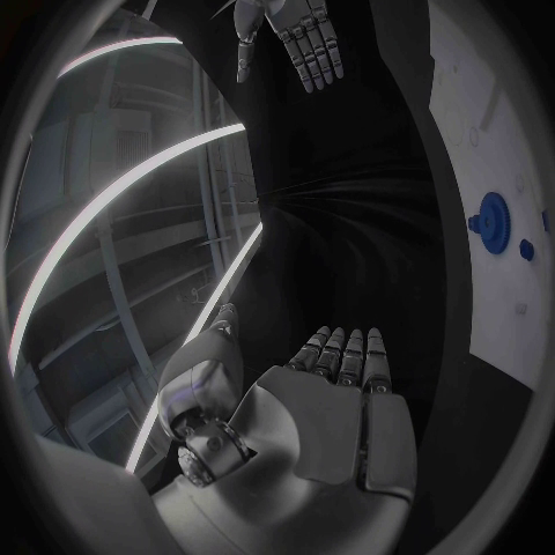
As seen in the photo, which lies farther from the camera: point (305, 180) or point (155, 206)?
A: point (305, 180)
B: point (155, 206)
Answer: B
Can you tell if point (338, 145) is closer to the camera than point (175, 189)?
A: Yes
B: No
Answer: A
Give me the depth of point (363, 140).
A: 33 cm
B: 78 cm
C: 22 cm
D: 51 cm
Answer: B
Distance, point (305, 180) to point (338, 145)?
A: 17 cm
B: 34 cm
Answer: B
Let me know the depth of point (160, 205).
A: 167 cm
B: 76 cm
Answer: A
